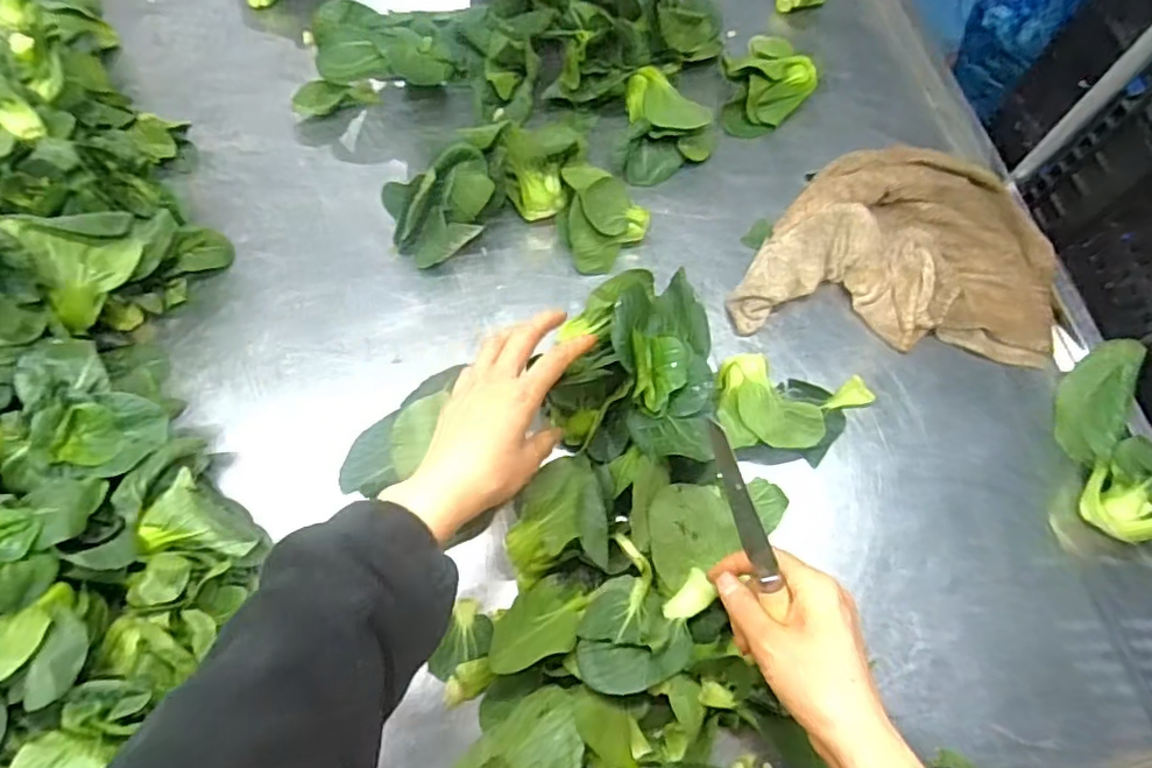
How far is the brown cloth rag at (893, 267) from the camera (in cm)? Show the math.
Edges: (735, 286), (1055, 323)
Real size: about 32.2 cm
Apparent size = sqrt((1055 - 735)^2 + (323 - 286)^2) = 322 px
Focal length: about 660 px
Depth = focal length * real size / apparent size = 660 * 32.2 / 322 = 66.0 cm
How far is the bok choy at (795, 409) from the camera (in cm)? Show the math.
Edges: (718, 369), (873, 403)
Real size: about 14.1 cm
Apparent size = sqrt((873 - 718)^2 + (403 - 369)^2) = 159 px
Depth = focal length * real size / apparent size = 660 * 14.1 / 159 = 58.5 cm
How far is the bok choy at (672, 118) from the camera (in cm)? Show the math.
Edges: (651, 65), (651, 185)
Real size: about 12.8 cm
Apparent size = 185 - 65 = 120 px
Depth = focal length * real size / apparent size = 660 * 12.8 / 120 = 70.4 cm
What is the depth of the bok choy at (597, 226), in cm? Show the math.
Edges: (590, 164), (590, 275)
Real size: about 10.9 cm
Apparent size = 275 - 164 = 111 px
Depth = focal length * real size / apparent size = 660 * 10.9 / 111 = 64.8 cm
